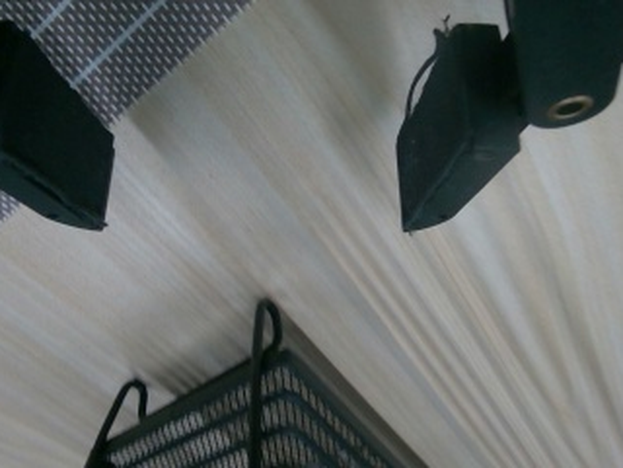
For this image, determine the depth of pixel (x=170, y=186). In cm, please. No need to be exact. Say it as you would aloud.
twelve centimetres
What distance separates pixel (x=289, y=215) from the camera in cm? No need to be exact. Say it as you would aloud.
thirteen centimetres
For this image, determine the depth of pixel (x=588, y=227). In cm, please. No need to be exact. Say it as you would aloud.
thirteen centimetres
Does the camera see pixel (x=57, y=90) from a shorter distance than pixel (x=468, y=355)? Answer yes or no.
yes
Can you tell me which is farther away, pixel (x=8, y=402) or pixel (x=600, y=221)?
pixel (x=8, y=402)
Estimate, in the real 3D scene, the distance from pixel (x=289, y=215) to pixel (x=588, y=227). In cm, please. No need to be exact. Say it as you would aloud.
nine centimetres
